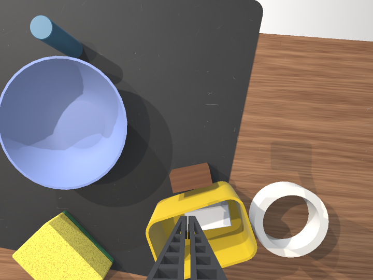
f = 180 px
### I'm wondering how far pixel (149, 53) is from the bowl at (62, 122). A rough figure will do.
Approximately 0.16 meters.

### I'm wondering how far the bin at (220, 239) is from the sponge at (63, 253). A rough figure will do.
Approximately 0.21 meters.

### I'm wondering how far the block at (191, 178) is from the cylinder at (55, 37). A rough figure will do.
Approximately 0.23 meters.

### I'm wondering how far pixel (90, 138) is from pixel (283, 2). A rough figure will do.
Approximately 1.32 meters.

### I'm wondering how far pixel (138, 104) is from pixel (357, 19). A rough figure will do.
Approximately 1.47 meters.

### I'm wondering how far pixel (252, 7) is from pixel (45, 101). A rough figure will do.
Approximately 0.32 meters.

